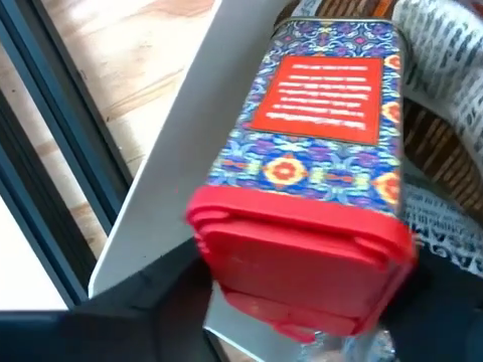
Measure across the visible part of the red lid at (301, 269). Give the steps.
Real size ≈ 4.3 cm
Edge pixels: (203, 253), (398, 285)
Size in the image = √((398 − 203)² + (285 − 253)²) = 198 px
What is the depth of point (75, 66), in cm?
18.7
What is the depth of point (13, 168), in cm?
19.1
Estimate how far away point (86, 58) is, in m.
0.19
